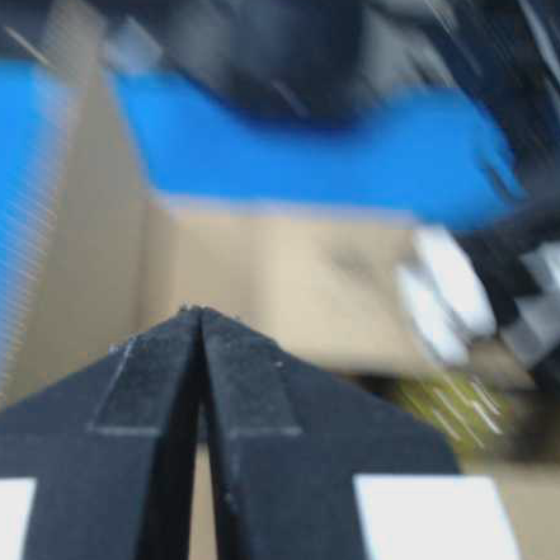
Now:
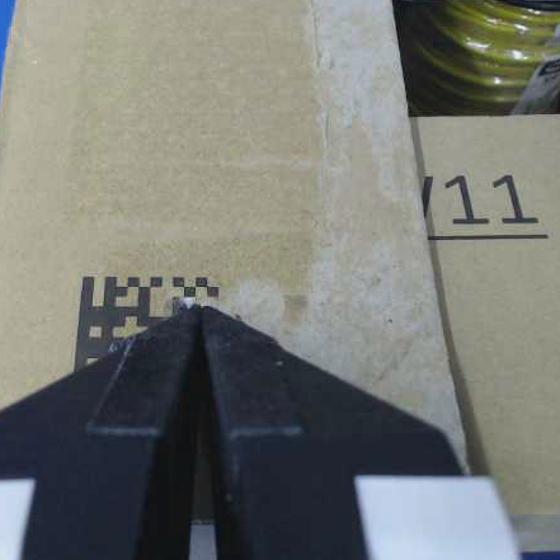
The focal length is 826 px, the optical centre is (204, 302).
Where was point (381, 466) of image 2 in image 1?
on the gripper
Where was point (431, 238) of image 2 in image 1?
hidden
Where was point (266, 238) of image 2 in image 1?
hidden
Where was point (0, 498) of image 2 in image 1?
on the gripper
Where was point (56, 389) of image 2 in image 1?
on the gripper
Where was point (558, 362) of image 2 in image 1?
out of view
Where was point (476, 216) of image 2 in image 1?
hidden
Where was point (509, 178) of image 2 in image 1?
hidden
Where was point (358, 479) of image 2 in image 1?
on the gripper
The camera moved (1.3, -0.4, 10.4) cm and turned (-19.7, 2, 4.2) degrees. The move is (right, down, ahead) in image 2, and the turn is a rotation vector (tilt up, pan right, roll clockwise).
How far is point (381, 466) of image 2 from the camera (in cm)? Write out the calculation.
Match in image 1: it moves with the camera, so can't triangulate
Estimated depth ≈ 8.7 cm
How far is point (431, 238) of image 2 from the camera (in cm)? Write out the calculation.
Match in image 1: hidden, so can't triangulate
Estimated depth ≈ 17.4 cm
